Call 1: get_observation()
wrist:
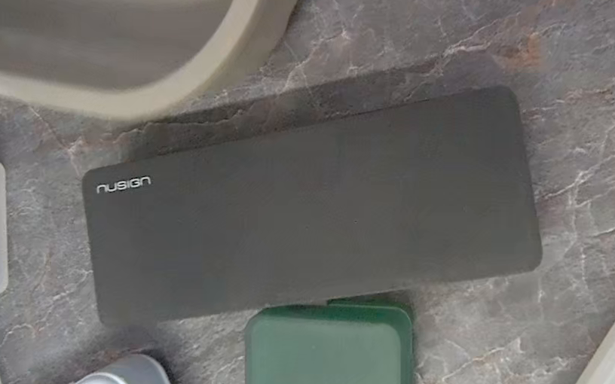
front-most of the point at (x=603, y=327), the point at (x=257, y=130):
the point at (x=603, y=327)
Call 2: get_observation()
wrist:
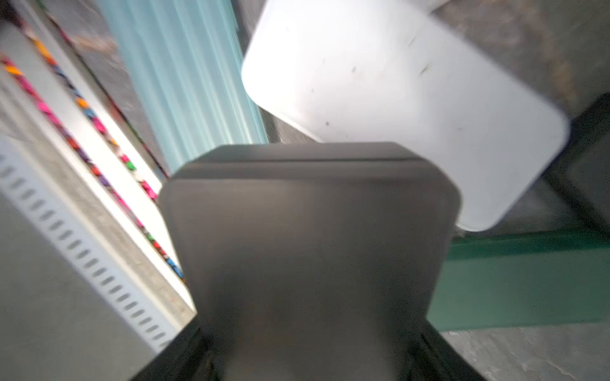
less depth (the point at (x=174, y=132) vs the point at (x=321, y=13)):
the point at (x=321, y=13)
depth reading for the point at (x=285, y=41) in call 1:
24.0 cm
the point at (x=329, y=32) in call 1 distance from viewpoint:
23.2 cm
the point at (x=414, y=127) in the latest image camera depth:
13.6 cm
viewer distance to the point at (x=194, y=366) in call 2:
6.6 cm
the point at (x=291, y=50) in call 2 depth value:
12.8 cm
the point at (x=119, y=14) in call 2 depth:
13.5 cm
